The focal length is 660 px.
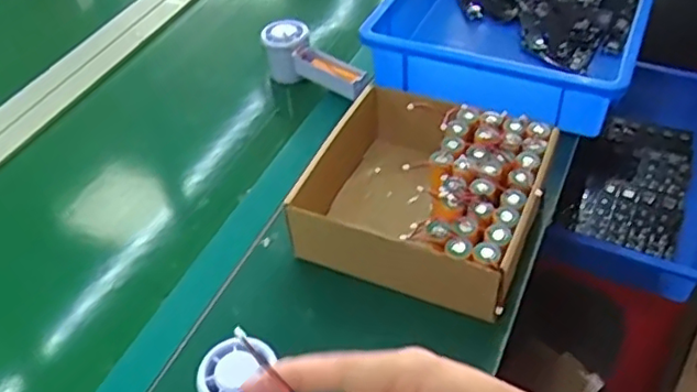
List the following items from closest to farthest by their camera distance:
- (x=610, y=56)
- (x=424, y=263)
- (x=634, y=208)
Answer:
(x=424, y=263)
(x=610, y=56)
(x=634, y=208)

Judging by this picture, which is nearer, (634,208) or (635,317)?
(634,208)

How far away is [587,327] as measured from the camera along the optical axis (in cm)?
112.9

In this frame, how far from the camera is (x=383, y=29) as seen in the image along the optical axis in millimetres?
777

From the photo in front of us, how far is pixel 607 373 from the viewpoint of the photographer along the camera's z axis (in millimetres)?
1162

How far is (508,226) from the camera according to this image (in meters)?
0.532

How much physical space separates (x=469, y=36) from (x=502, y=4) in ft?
0.197

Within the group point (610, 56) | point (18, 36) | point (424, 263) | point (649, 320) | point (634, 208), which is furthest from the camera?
point (18, 36)

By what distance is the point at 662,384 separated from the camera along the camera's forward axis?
1.139 metres

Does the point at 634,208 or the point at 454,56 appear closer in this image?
the point at 454,56

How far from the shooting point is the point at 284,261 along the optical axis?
24.37 inches

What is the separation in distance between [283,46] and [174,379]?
0.429 m

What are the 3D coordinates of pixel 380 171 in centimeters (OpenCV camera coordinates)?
(3.4, -2.6, 68.6)

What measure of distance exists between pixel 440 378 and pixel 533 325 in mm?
927

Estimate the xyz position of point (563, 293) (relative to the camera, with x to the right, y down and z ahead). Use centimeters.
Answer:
(36.0, 16.3, 111.2)

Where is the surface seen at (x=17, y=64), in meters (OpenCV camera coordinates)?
(-0.730, -0.289, 1.460)

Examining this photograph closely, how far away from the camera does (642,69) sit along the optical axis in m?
1.169

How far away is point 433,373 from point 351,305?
0.276 m

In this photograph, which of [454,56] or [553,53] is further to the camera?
[553,53]

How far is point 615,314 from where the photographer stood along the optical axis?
3.590 feet

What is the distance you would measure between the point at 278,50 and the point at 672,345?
31.24 inches

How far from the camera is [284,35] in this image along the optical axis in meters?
0.797

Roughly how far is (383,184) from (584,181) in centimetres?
38.6
